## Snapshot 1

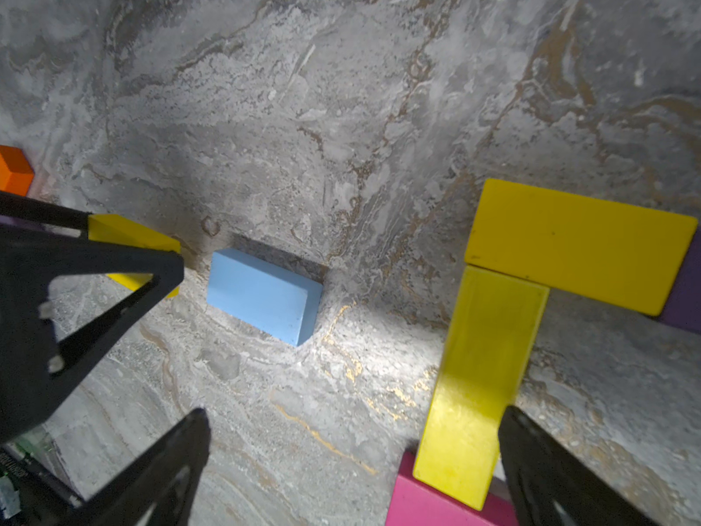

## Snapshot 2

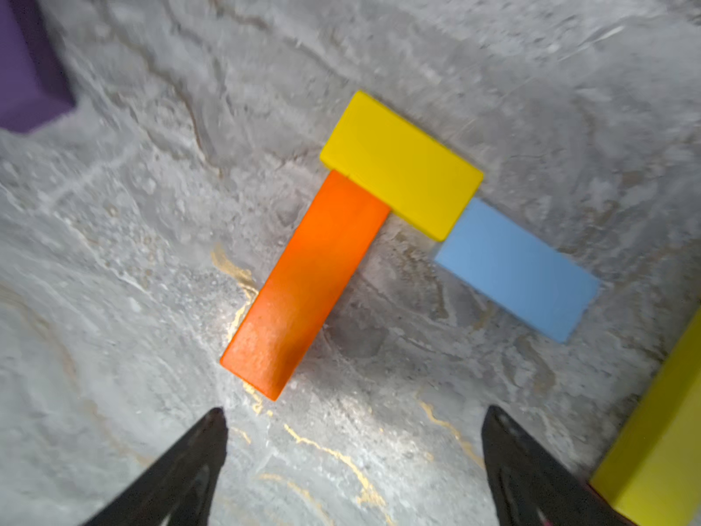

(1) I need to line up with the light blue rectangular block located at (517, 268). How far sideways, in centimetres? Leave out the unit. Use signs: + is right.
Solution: +6.3
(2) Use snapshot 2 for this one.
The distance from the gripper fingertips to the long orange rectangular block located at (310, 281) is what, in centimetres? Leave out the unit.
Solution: 5.3
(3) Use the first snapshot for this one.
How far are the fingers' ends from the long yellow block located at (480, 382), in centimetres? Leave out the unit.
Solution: 5.1
